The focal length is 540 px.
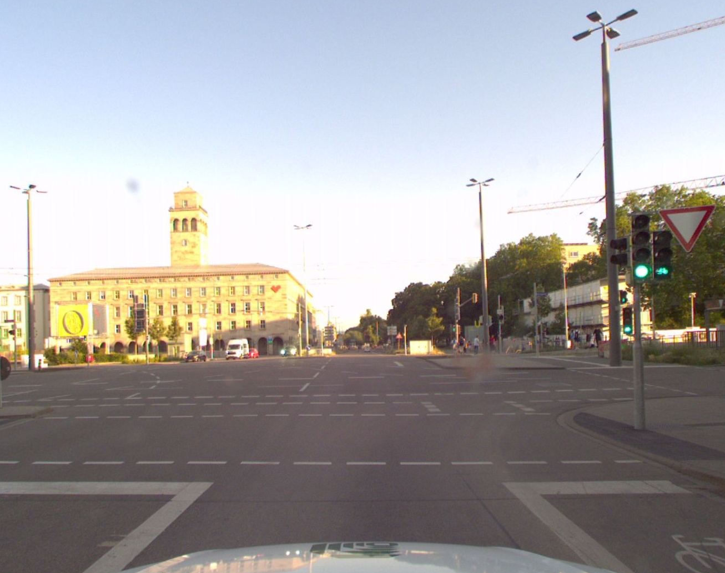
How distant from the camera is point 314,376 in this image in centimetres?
2426

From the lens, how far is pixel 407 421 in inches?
419

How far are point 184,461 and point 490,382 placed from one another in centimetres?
1344

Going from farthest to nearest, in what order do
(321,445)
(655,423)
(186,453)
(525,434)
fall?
1. (655,423)
2. (525,434)
3. (321,445)
4. (186,453)

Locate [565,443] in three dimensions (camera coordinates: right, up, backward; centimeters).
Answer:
(315, -243, -830)

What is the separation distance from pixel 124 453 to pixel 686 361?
982 inches

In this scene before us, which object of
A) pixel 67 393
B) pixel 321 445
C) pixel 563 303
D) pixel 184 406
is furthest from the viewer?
pixel 563 303

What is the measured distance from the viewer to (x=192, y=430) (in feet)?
32.0

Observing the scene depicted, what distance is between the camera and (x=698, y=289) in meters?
75.4

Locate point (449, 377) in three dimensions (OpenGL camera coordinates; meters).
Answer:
(3.40, -3.62, -21.13)

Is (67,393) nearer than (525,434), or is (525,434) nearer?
(525,434)

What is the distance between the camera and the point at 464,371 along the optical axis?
79.8ft

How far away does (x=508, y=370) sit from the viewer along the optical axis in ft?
77.4

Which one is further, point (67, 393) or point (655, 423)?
point (67, 393)

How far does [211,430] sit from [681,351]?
23519 millimetres

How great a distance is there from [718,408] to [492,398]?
16.5 ft

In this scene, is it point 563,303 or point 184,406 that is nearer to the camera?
point 184,406

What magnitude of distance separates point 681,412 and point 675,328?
7554cm

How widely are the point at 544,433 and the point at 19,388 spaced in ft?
74.2

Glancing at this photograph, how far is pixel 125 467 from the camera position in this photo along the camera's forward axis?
264 inches

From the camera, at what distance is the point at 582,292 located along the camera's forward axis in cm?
7276

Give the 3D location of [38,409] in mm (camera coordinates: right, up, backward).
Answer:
(-8070, -3037, -12922)

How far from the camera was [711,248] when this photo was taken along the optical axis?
77.6 m
